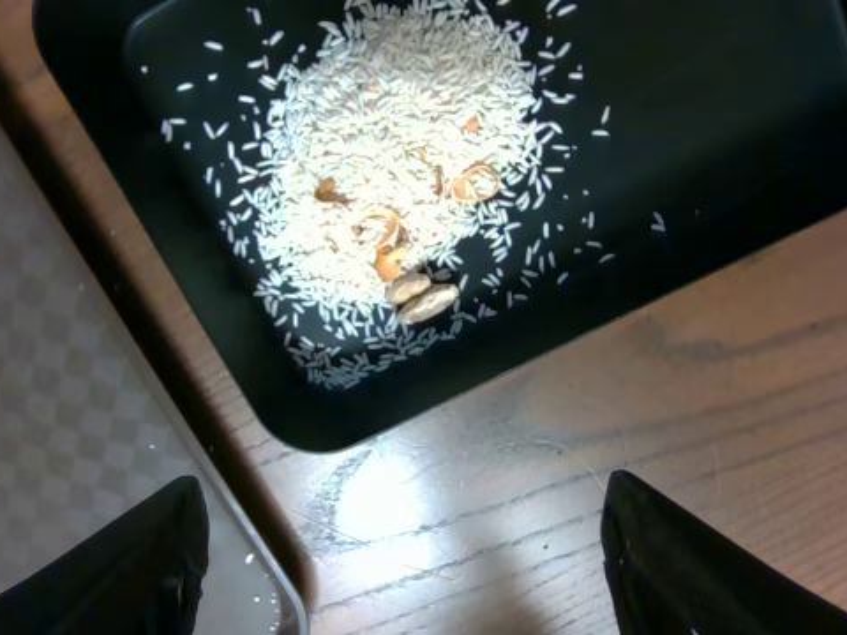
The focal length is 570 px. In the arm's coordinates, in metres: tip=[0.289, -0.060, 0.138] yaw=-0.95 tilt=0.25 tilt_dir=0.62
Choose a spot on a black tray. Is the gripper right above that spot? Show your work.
Black tray: at (770, 129)
Going straight down, the gripper lands at: (395, 335)
Error right in the image ≈ 0.145 m
Error up in the image ≈ 0.084 m
Image right, in the arm's axes = (cos(yaw), sin(yaw)) = (cos(-0.95), sin(-0.95)) = (0.582, -0.813)
Image up, in the arm's axes = (-sin(yaw), cos(yaw)) = (0.813, 0.582)
Move = error right * image right + error up * image up = 0.145 * (0.582, -0.813) + 0.084 * (0.813, 0.582) = (0.153, -0.069) m
New position = tip + move = (0.289, -0.060) + (0.153, -0.069) = (0.442, -0.129) m
Length of the move = sqrt(0.153^2 + (-0.069)^2) = 0.168 m
Lined up (within 0.02 m)? 0.168 >= 0.02, so no
